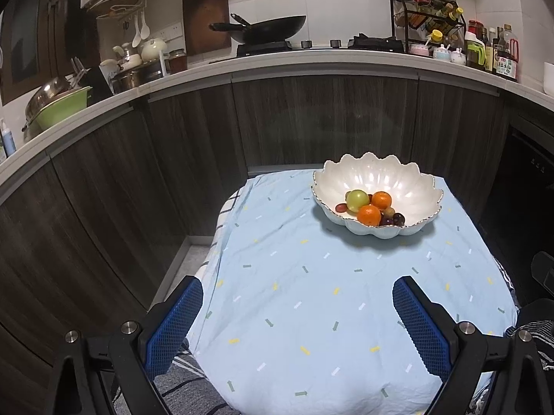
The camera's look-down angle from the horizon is 36 degrees.
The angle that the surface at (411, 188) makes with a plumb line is 41 degrees.
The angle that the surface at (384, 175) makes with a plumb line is 44 degrees.
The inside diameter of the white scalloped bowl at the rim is 10.6 inches.
